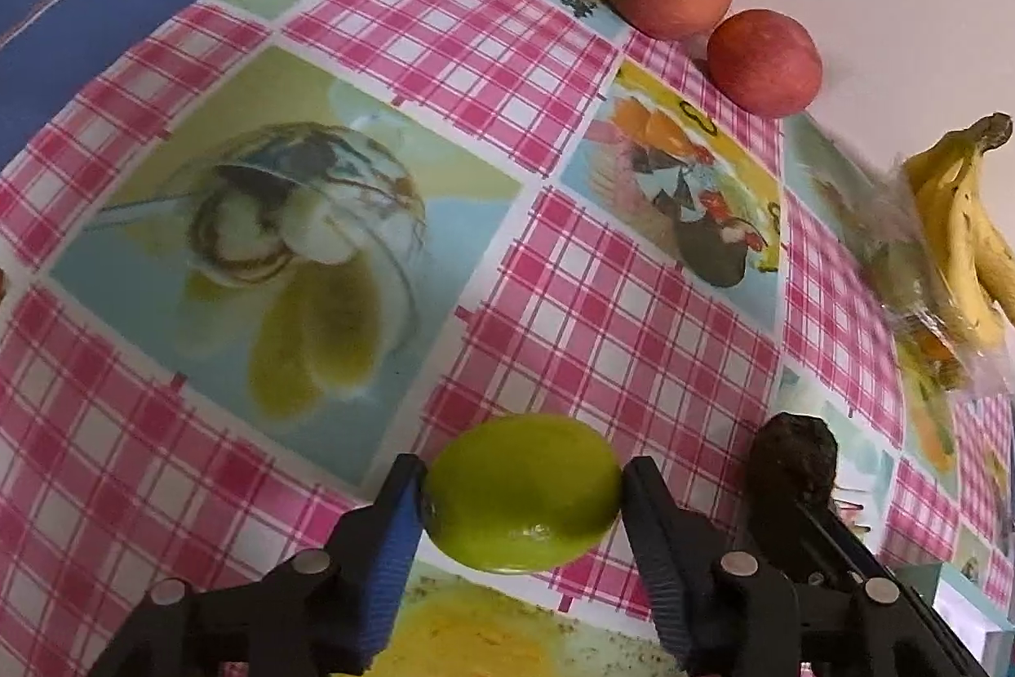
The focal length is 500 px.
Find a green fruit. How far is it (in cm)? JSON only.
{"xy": [520, 495], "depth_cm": 10.0}
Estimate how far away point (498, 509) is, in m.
0.100
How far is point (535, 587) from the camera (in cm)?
12.7
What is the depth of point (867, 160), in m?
0.334
